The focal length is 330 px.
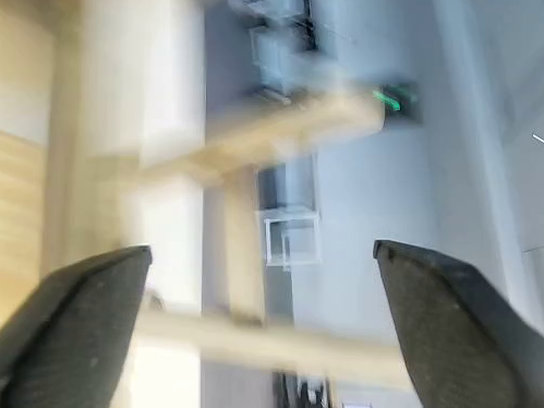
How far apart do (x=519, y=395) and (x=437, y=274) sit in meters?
0.025

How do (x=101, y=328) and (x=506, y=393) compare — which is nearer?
(x=506, y=393)

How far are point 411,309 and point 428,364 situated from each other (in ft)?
0.041

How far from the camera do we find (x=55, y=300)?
63mm

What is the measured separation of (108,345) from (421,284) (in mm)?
74

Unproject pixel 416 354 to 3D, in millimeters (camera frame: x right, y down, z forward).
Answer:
(34, 35, 77)

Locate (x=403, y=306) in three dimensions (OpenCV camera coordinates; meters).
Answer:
(0.033, 0.026, 0.083)

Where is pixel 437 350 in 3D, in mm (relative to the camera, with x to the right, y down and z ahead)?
(35, 31, 69)

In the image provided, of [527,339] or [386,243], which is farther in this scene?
[386,243]

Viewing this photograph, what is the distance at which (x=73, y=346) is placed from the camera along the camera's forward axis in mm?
64

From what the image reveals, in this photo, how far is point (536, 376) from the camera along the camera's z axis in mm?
49

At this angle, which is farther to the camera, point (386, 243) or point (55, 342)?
point (386, 243)

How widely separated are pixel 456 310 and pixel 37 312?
0.079 m

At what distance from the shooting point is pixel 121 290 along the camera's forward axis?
0.275 feet

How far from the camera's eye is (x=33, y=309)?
0.200 ft

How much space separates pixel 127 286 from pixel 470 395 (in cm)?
8.1

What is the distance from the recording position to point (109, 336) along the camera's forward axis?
7.7cm

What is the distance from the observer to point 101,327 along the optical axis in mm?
74

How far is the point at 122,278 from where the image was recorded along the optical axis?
8.4 cm

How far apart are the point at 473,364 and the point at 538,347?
0.011 m

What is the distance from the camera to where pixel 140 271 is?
0.095 m
